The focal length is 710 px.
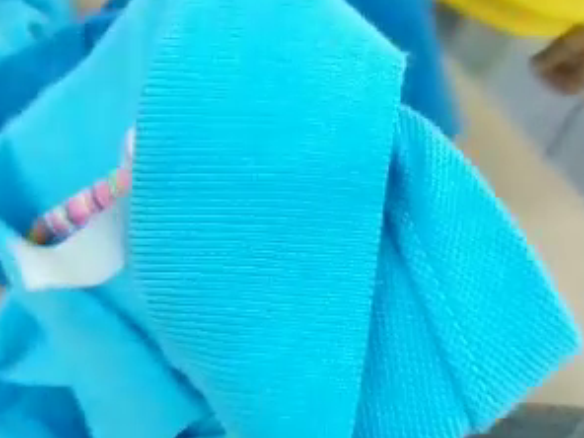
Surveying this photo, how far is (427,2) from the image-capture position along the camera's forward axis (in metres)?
0.359

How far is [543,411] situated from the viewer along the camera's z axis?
0.371 meters

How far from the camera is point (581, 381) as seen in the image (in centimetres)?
44.5

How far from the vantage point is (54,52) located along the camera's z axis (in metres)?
0.350

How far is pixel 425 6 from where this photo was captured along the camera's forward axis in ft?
1.179

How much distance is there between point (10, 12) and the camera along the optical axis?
34.9 centimetres

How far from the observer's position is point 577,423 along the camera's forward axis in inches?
12.84

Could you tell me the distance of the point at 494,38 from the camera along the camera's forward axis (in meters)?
0.624
